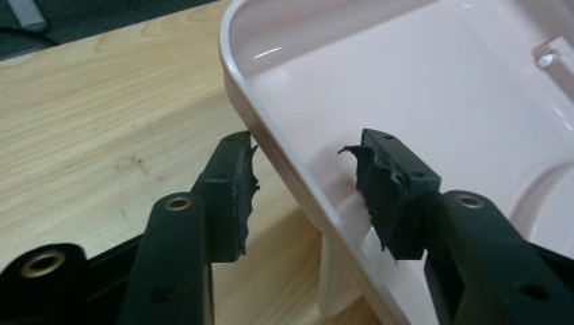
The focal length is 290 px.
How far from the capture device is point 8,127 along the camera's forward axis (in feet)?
0.655

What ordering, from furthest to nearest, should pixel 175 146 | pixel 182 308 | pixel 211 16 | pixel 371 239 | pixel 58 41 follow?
pixel 58 41 > pixel 211 16 > pixel 175 146 > pixel 371 239 > pixel 182 308

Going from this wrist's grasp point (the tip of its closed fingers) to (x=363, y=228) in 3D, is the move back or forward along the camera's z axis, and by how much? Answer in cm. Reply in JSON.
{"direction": "forward", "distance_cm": 2.1}

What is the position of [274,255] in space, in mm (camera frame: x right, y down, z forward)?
(-9, 63, 202)

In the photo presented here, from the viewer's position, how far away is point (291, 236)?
0.210 meters

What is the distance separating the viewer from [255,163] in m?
0.231

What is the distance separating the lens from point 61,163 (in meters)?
0.197

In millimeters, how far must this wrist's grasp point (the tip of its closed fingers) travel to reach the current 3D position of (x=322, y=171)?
33

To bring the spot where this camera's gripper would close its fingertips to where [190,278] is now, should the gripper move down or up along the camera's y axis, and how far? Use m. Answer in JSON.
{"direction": "down", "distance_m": 0.025}

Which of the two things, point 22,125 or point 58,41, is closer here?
point 22,125

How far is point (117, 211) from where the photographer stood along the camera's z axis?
19.1cm

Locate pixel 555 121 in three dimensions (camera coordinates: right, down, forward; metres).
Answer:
(0.169, -0.026, 0.184)

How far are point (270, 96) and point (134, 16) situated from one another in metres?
1.252

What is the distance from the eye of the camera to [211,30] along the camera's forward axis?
0.944 feet

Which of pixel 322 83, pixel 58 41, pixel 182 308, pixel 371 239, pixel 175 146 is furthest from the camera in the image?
pixel 58 41

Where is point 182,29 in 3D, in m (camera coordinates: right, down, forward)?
(-0.100, -0.128, 0.279)

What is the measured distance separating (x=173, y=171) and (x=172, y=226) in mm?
157

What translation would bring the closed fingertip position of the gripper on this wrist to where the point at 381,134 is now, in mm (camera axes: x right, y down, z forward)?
(31, -6, 4)

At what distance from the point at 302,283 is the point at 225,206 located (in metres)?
0.138

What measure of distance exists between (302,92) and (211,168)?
80 millimetres

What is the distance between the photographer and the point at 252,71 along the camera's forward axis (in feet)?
0.471

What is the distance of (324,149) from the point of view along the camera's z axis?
142 mm

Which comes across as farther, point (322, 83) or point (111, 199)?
point (111, 199)

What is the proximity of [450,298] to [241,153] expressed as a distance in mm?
69

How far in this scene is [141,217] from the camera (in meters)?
0.192

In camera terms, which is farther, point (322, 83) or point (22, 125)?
point (22, 125)

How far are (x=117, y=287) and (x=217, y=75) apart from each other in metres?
0.227
